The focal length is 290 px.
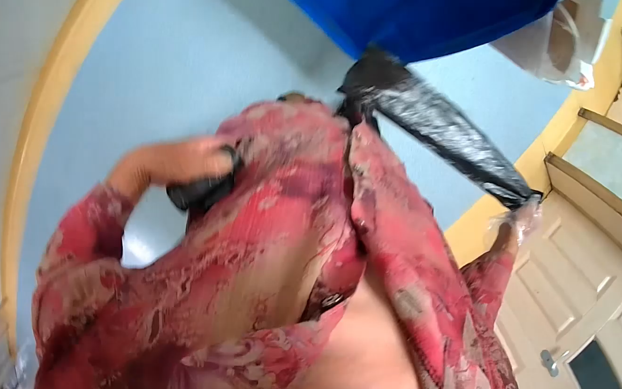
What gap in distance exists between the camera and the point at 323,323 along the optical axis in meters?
0.13

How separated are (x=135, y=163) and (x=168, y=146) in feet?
0.14

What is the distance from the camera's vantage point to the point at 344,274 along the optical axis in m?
0.18

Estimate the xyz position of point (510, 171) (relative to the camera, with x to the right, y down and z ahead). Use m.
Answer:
(0.378, -0.035, 0.445)

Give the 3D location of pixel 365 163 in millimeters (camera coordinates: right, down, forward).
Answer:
(63, -35, 322)

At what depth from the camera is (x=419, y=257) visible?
0.750 ft

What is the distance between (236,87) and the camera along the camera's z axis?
105.0 centimetres

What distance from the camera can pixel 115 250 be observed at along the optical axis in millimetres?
275

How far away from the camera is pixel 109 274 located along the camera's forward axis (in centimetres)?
19.7

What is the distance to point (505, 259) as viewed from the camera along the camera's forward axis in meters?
0.40

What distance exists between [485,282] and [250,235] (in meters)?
0.38

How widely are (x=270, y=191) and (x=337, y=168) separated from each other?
7.7 cm

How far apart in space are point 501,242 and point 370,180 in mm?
329

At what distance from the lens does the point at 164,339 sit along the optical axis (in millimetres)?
143

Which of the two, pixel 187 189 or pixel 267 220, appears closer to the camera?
pixel 267 220

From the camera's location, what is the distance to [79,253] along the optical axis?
23.8 cm

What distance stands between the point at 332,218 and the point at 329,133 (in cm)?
18.1

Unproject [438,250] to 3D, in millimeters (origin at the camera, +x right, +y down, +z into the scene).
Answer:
(125, 56, 261)

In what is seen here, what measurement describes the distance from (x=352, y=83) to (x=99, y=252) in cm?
40.7
